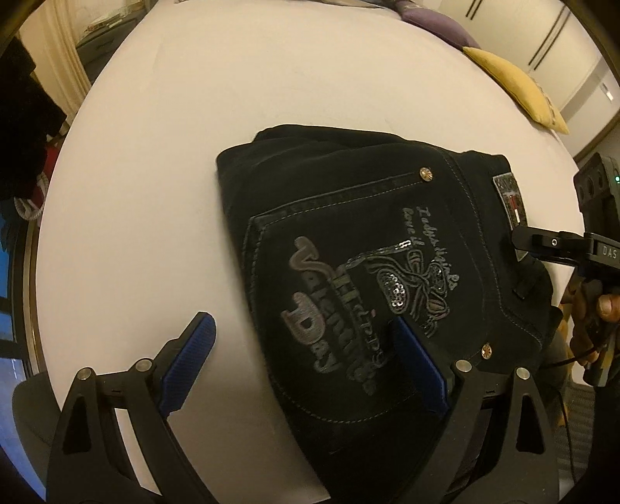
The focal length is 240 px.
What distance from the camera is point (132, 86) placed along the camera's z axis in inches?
8.55
